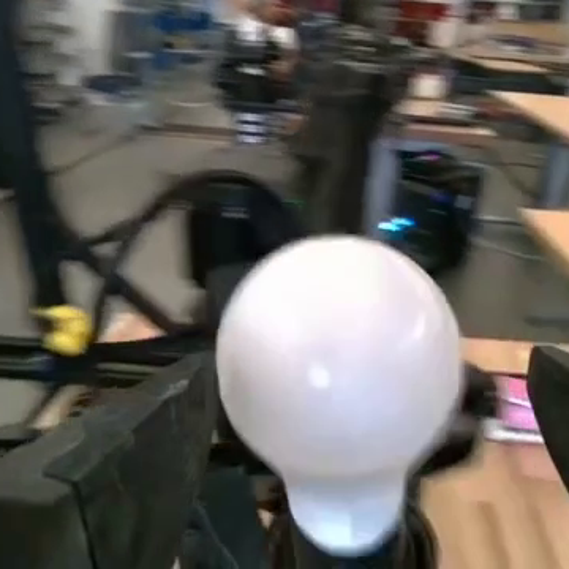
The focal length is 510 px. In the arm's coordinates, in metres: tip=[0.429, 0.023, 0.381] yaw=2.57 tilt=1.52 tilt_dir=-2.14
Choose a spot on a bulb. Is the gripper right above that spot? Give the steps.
Bulb: at (340, 342)
Spot straight below the gripper: (379, 379)
Offset right in the picture ≈ -0.009 m
Offset up in the picture ≈ 0.003 m
Picture right, in the arm's axes = (cos(yaw), sin(yaw)) = (cos(2.57), sin(2.57)) = (-0.841, 0.541)
Picture up, in the arm's axes = (-sin(yaw), cos(yaw)) = (-0.541, -0.841)
Move = offset right × picture right + offset up × picture up = -0.009 × (-0.841, 0.541) + 0.003 × (-0.541, -0.841) = (0.006, -0.007) m
Goal = tip + move = (0.429, 0.023) + (0.006, -0.007) = (0.435, 0.016) m
Length of the move = √(0.006² + (-0.007)²) = 0.009 m
Lined up (within 0.02 m)? 0.009 < 0.02, so yes
